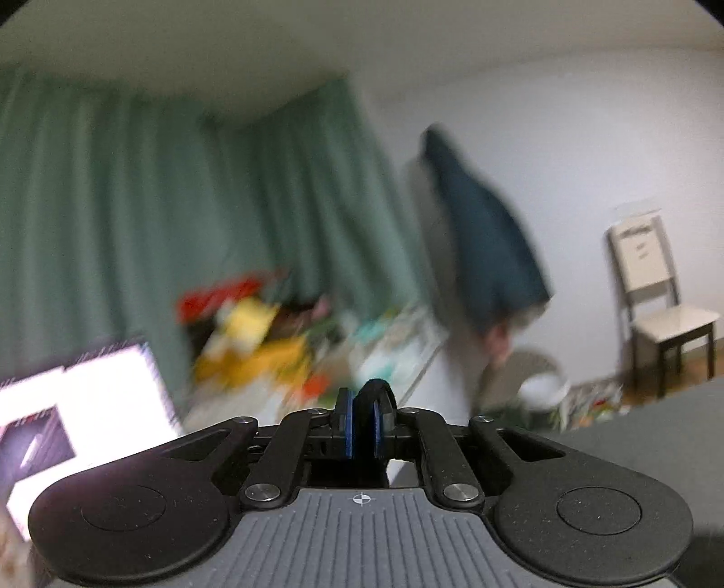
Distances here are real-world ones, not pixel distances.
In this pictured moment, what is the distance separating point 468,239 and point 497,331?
0.481m

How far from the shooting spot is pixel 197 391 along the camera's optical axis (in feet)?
2.971

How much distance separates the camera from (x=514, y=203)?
156.0cm

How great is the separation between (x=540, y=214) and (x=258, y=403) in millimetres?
1603

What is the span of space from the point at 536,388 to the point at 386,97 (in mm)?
1750

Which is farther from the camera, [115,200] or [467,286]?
[467,286]

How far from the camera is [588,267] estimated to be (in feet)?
4.777

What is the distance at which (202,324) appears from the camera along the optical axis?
1.010 meters

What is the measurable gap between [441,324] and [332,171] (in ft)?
2.837

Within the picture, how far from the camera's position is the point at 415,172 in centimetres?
170.4

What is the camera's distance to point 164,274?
37.24 inches

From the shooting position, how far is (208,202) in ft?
3.857

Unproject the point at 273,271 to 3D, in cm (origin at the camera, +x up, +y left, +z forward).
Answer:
(16.6, 36.8, 145.9)

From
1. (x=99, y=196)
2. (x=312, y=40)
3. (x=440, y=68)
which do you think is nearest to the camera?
(x=99, y=196)

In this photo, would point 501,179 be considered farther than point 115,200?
Yes

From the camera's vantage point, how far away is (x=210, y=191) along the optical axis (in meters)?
1.194

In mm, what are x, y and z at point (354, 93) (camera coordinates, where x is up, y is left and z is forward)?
(1015, 9, 1342)

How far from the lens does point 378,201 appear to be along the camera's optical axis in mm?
1387

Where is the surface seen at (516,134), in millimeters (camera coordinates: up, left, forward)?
(954, -877, 1489)

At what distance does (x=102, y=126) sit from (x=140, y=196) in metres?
0.336

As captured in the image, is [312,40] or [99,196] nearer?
[99,196]

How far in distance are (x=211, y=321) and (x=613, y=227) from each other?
76.05 inches

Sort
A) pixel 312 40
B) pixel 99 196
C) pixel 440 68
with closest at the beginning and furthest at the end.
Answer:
pixel 99 196
pixel 312 40
pixel 440 68
